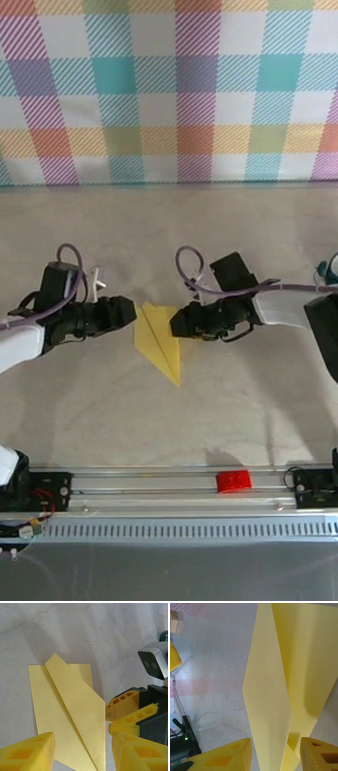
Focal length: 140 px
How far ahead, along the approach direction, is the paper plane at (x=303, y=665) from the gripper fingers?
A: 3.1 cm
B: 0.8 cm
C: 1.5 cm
A
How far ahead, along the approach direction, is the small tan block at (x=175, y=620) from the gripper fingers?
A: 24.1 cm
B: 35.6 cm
B
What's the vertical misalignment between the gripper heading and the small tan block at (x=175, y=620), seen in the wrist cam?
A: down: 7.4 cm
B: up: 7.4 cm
B
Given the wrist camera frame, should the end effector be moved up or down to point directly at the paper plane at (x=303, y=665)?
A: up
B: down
A
